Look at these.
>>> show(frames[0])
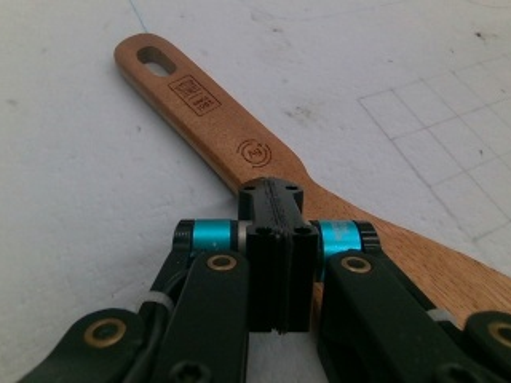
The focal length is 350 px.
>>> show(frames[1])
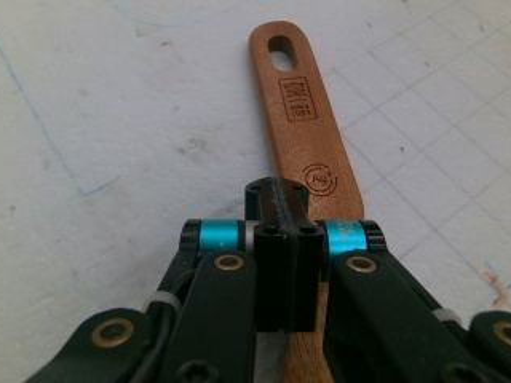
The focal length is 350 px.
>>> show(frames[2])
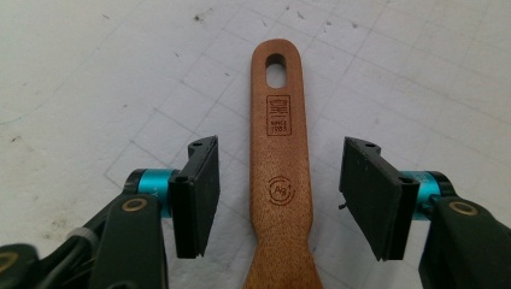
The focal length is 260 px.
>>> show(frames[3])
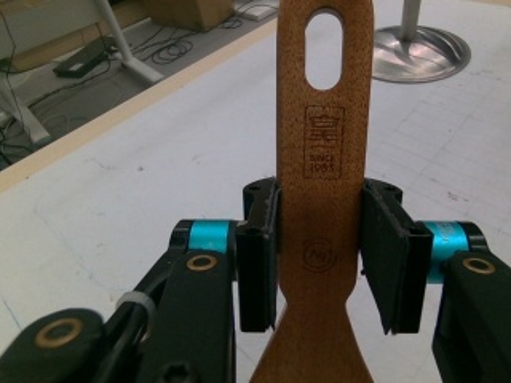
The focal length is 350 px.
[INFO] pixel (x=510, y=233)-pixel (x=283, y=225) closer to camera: Pixel (x=283, y=225).
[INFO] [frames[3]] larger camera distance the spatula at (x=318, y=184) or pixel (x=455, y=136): Pixel (x=455, y=136).
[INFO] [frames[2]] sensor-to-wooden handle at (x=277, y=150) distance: 11.3 centimeters.
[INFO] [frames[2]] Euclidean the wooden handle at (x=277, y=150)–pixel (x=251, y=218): 3.1 centimeters.
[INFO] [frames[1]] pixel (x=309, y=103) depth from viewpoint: 13.2 centimeters.
